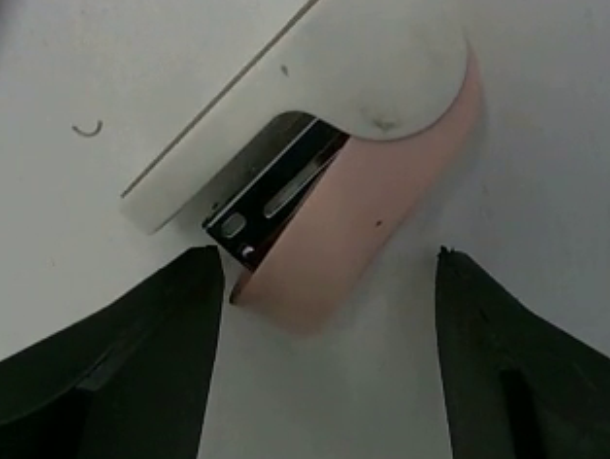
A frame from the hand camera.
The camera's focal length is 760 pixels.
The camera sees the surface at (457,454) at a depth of 0.121 m.
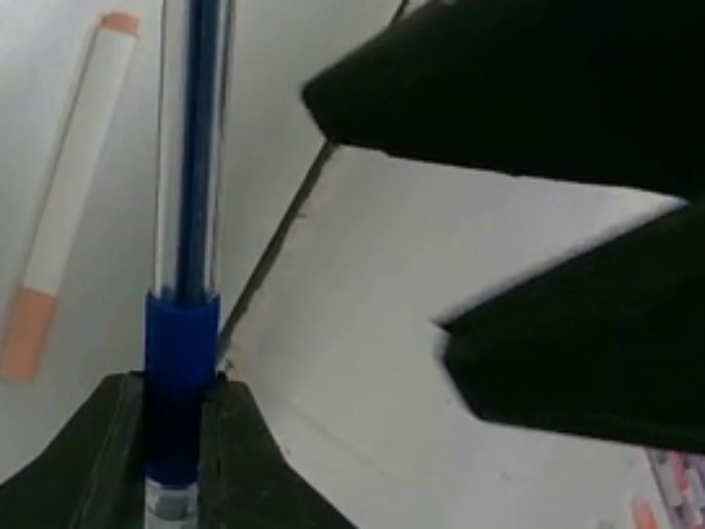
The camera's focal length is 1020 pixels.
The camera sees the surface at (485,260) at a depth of 0.506 m.
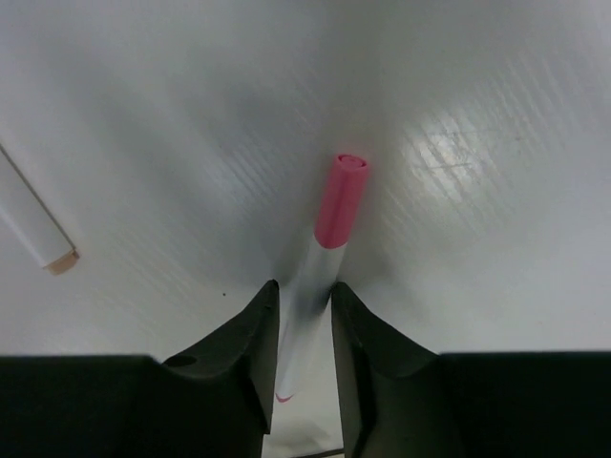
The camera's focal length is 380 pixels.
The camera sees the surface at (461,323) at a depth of 0.151 m.
